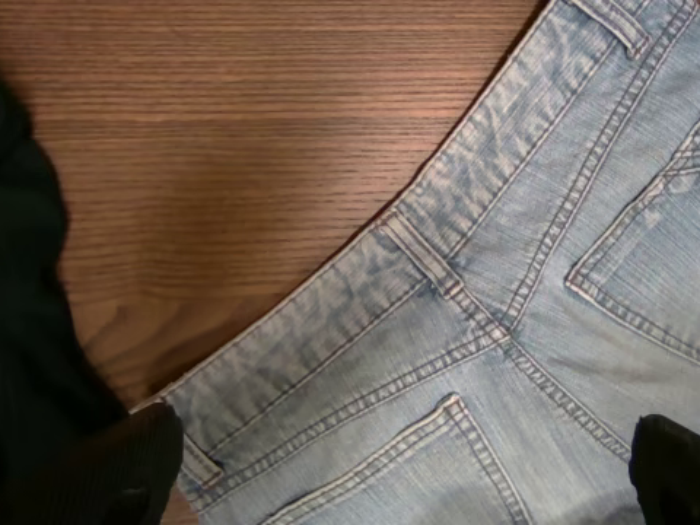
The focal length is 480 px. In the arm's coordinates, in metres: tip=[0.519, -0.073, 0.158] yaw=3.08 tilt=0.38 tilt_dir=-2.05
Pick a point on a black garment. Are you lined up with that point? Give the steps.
Black garment: at (26, 400)
Where the gripper would land: (359, 293)
Gap right in the image ≈ -0.157 m
Gap up in the image ≈ -0.047 m
Image right, in the arm's axes = (cos(yaw), sin(yaw)) = (cos(3.08), sin(3.08)) = (-0.998, 0.062)
Image up, in the arm's axes = (-sin(yaw), cos(yaw)) = (-0.062, -0.998)
Move = gap right · image right + gap up · image up = -0.157 · (-0.998, 0.062) + (-0.047) · (-0.062, -0.998) = (0.160, 0.037) m
Target = tip + move = (0.519, -0.073) + (0.160, 0.037) = (0.679, -0.036) m
Distance to move = √(0.160² + 0.037²) = 0.164 m
Lined up (within 0.02 m)? 0.164 ≥ 0.02, so no
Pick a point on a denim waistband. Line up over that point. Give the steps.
Denim waistband: at (581, 29)
Where the gripper would land: (359, 293)
Gap right in the image ≈ 0.118 m
Gap up in the image ≈ 0.143 m
Image right, in the arm's axes = (cos(yaw), sin(yaw)) = (cos(3.08), sin(3.08)) = (-0.998, 0.062)
Image up, in the arm's axes = (-sin(yaw), cos(yaw)) = (-0.062, -0.998)
Move = gap right · image right + gap up · image up = 0.118 · (-0.998, 0.062) + 0.143 · (-0.062, -0.998) = (-0.127, -0.135) m
Target = tip + move = (0.519, -0.073) + (-0.127, -0.135) = (0.392, -0.208) m
Distance to move = √((-0.127)² + (-0.135)²) = 0.185 m
Lined up before moving (within 0.02 m)? 0.185 ≥ 0.02, so no
